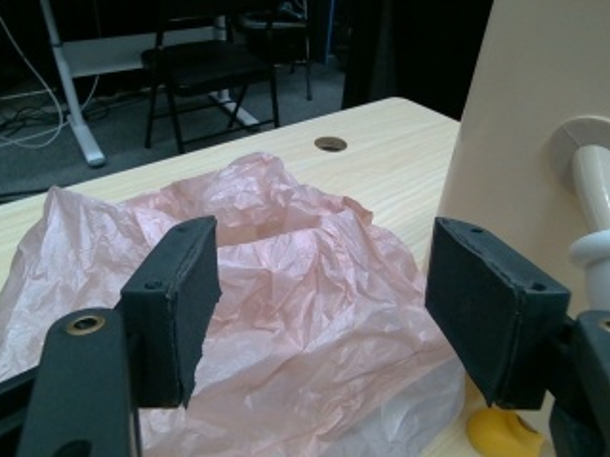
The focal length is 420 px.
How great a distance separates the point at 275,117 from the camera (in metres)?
1.714

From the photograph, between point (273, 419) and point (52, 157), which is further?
point (52, 157)

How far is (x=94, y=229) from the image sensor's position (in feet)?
0.579

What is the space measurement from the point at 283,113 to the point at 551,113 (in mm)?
2109

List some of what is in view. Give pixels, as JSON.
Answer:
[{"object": "bag", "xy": [286, 218]}]

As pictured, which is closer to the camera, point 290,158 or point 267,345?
point 267,345

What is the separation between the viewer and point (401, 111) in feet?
2.467

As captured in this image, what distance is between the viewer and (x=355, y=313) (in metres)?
0.170

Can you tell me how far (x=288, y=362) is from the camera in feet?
0.513

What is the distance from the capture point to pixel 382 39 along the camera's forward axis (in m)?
1.646

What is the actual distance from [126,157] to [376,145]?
145.3cm

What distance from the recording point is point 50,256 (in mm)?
171

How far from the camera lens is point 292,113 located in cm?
218.5

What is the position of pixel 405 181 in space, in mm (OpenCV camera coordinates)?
(134, -63, 560)

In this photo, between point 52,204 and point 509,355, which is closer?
point 509,355

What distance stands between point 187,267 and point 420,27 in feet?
5.586

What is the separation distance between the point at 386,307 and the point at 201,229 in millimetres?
104

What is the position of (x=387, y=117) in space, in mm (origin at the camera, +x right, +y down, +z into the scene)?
(144, -194, 727)
